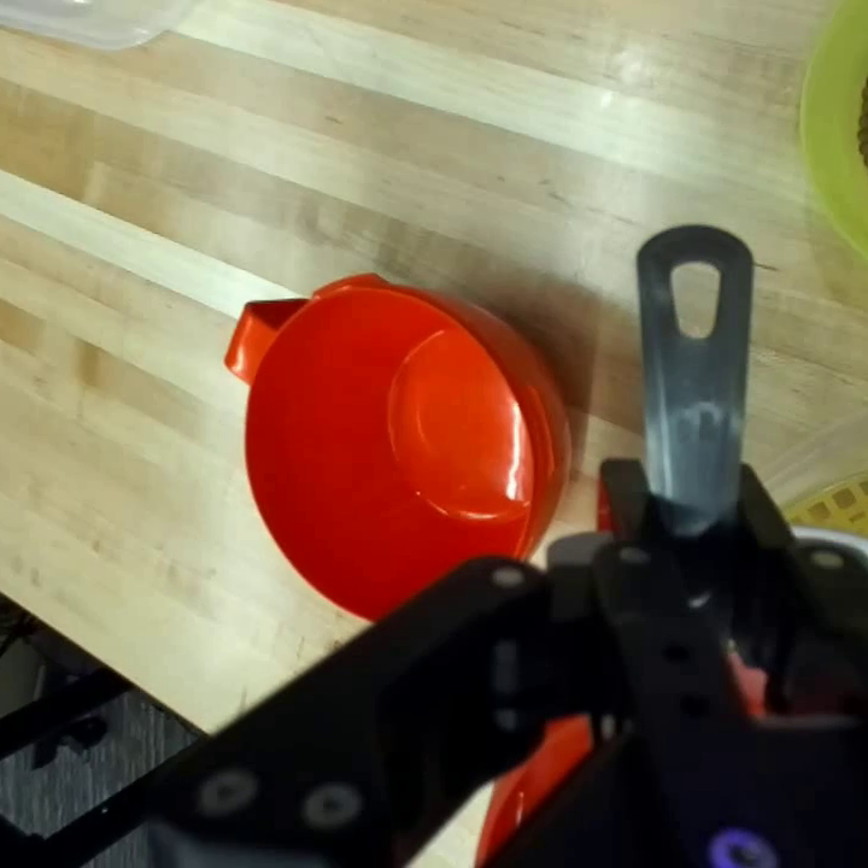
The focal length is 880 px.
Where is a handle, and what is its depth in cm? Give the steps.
Location: (695, 365)
Endpoints: (693, 226), (706, 529)
Size in pixels = sqrt((706 - 693)**2 + (529 - 226)**2) = 303 px
True size ~ 5.0 cm
Depth = focal length * true size / size in pixels = 880 * 5.0 / 303 = 14.5 cm
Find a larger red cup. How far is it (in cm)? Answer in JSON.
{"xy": [405, 402], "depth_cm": 42.4}
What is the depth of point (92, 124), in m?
0.487
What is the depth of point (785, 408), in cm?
35.1
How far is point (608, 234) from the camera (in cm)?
36.9
